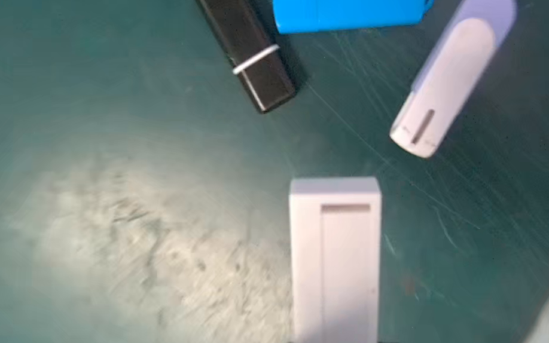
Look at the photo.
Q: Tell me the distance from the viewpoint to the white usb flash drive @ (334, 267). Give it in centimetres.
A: 8.2
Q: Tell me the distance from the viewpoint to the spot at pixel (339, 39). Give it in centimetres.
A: 14.8
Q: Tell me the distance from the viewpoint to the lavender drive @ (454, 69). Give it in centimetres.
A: 13.6
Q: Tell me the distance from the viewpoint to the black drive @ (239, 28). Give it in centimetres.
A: 14.2
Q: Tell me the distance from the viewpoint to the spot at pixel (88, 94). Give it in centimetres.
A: 16.1
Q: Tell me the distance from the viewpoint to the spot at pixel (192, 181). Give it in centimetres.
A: 16.3
